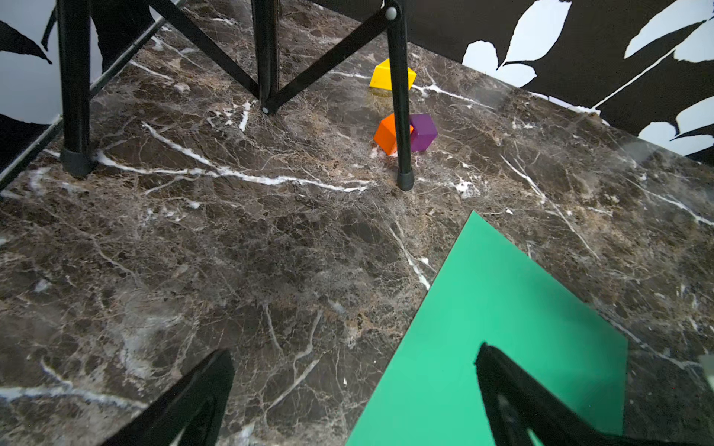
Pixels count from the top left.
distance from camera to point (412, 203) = 28.1 centimetres
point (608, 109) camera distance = 45.7 centimetres
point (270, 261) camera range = 21.9 centimetres
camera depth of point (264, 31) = 20.1 centimetres
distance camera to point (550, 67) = 42.5 centimetres
